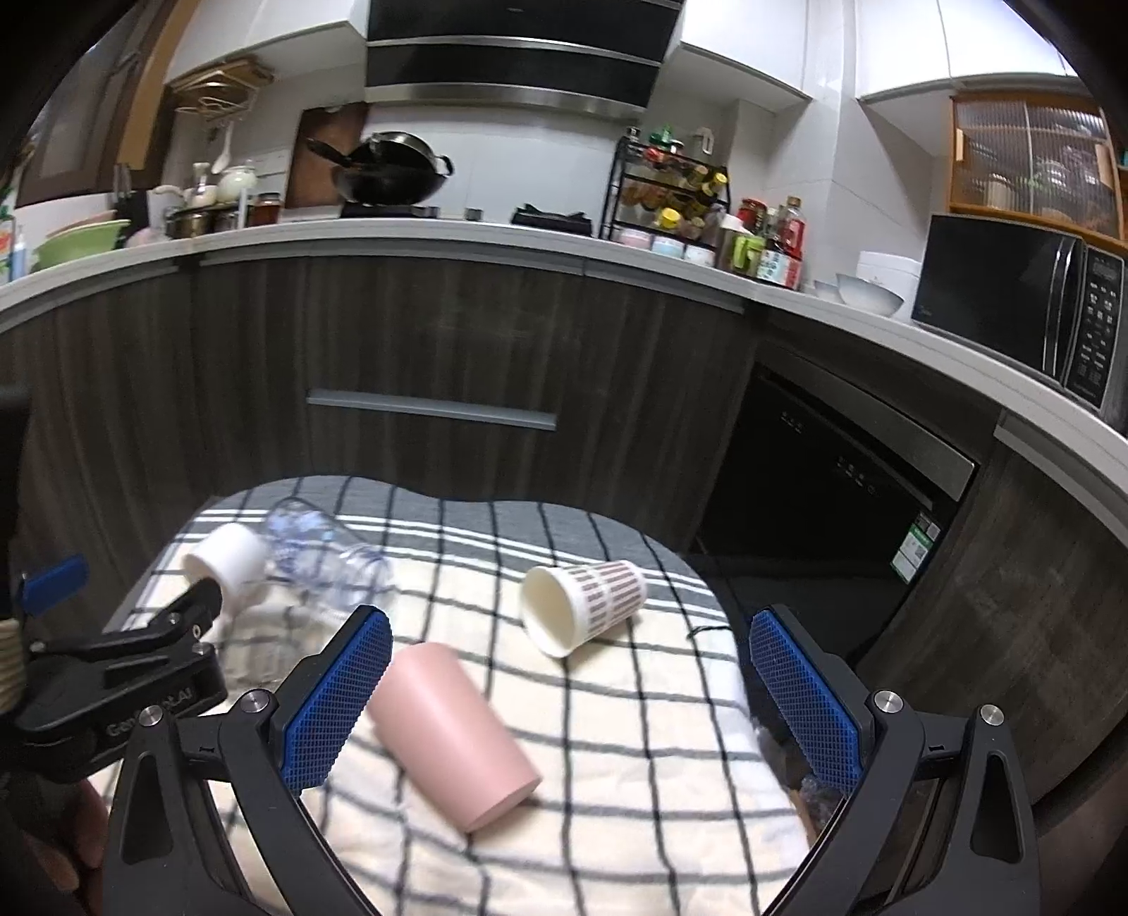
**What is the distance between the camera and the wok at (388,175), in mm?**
about 791 millimeters

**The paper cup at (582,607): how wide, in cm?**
about 6.3 centimeters

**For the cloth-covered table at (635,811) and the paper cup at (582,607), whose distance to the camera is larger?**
the paper cup

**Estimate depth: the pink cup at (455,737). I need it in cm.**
about 20.2 centimeters

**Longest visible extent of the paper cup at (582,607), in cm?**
about 10.5 centimeters

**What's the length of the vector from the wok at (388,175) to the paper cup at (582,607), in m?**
about 1.069 meters

